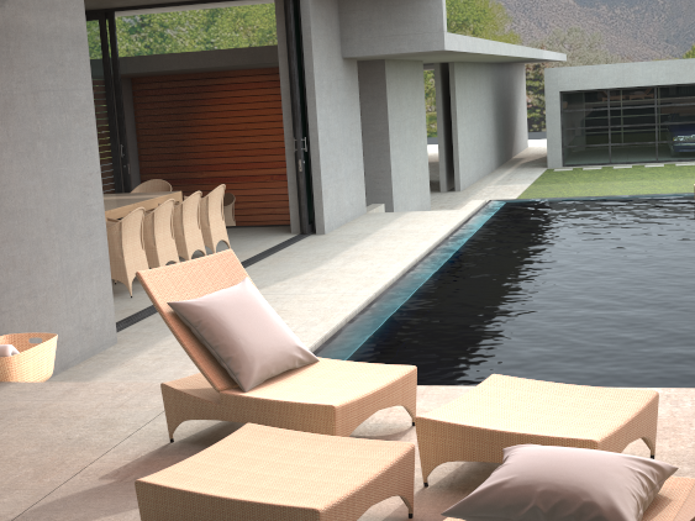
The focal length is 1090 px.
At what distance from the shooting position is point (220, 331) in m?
5.10

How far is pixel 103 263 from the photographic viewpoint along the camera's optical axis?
8630 mm

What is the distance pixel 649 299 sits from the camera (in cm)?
922

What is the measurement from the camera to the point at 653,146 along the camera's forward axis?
98.3 ft

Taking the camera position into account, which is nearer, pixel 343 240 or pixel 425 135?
pixel 343 240

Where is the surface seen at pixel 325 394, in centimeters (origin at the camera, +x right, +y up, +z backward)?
(-10, -60, -488)

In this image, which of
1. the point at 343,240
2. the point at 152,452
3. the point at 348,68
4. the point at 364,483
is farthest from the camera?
the point at 348,68

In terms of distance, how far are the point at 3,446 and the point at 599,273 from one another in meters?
6.67

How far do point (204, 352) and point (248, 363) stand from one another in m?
0.23

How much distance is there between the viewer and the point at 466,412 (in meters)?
4.47

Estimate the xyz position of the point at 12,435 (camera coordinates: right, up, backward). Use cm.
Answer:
(-169, -88, -552)

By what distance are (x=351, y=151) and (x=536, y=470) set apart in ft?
42.3

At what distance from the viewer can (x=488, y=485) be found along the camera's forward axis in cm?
329

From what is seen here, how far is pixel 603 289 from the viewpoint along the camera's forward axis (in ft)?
32.0

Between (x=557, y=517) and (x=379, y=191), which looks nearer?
(x=557, y=517)

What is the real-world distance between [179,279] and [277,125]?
1410 cm

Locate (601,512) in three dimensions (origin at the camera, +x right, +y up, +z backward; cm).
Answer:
(72, -71, -310)

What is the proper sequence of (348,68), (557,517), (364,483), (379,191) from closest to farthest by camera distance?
(557,517), (364,483), (348,68), (379,191)

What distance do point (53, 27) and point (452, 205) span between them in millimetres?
15077

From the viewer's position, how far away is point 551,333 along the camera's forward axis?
8.22m

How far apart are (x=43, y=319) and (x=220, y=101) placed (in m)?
12.1

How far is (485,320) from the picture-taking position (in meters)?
8.83

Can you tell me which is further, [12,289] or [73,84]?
[73,84]
